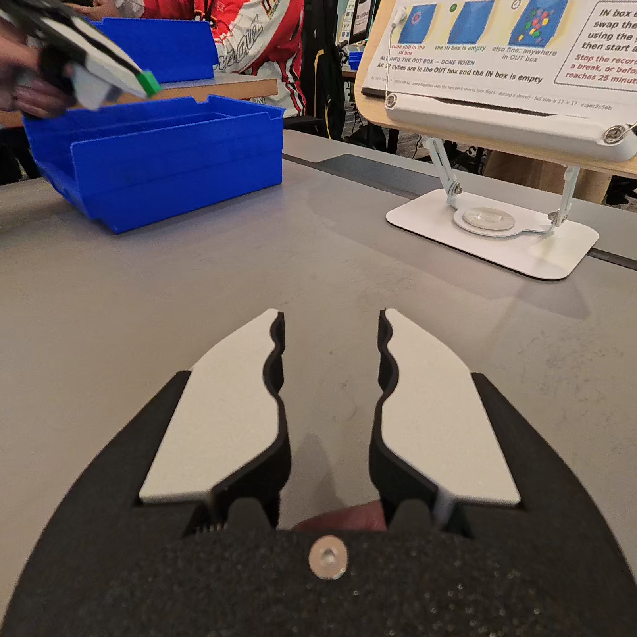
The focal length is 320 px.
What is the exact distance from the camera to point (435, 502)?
60 mm

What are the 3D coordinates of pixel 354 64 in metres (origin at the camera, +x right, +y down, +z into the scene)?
(0.285, -1.953, 2.595)

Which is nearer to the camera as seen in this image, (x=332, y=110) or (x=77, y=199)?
(x=77, y=199)

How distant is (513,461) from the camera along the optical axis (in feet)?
0.212

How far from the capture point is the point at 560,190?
118.6 cm

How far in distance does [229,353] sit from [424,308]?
22.8cm

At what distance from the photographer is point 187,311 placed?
29.5 centimetres

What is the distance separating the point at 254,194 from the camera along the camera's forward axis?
51.6 cm

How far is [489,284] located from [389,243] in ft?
0.408

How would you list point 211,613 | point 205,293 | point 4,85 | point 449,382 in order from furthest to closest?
point 4,85 → point 205,293 → point 449,382 → point 211,613

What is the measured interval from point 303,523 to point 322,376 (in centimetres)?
9.7

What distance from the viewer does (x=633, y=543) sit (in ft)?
0.470

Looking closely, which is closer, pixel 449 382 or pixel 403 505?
pixel 403 505

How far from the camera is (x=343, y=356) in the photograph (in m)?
0.247

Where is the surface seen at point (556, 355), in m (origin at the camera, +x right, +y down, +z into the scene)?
(0.186, 0.030, 0.240)

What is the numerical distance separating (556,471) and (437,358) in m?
0.041

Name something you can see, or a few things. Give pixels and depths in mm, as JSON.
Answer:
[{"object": "wide grey table", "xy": [364, 285], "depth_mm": 320}, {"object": "blue box", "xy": [166, 166], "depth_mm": 411}, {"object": "white stand", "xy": [496, 231], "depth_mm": 382}, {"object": "printed instruction sheet", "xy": [550, 29], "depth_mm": 254}]

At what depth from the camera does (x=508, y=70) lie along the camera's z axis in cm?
27.1
